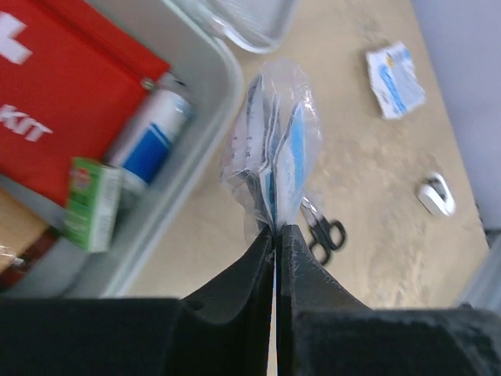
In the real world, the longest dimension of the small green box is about 0.06 metres.
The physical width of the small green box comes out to 0.03 metres.
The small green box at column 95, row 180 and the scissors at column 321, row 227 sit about 0.25 metres from each other.
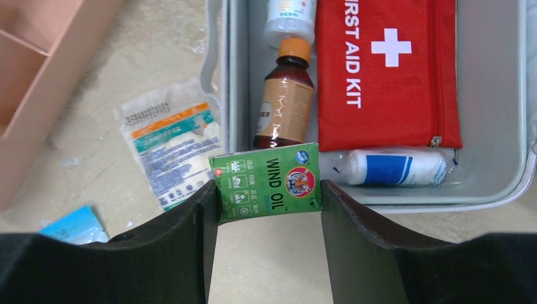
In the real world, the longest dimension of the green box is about 0.05 metres.
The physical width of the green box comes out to 0.03 metres.
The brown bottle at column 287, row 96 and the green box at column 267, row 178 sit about 0.11 metres from each other.
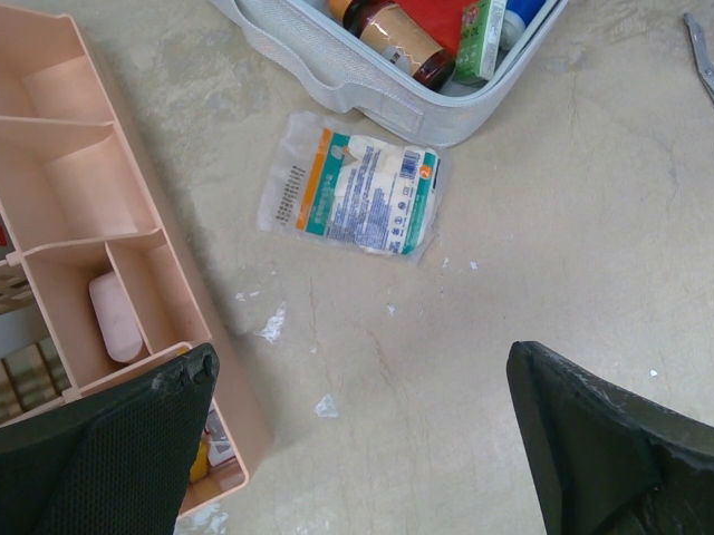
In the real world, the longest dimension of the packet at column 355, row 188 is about 0.13 metres.
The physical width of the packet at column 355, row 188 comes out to 0.09 metres.
